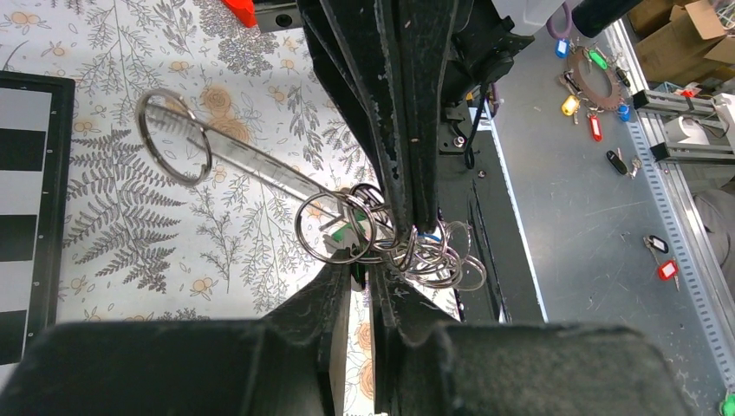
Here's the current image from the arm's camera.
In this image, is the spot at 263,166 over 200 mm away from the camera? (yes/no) yes
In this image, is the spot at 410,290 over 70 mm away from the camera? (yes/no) yes
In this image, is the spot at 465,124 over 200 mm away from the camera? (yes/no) yes
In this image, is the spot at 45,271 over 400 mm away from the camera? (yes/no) no
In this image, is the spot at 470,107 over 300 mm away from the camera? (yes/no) yes
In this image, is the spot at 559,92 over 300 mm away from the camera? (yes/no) yes
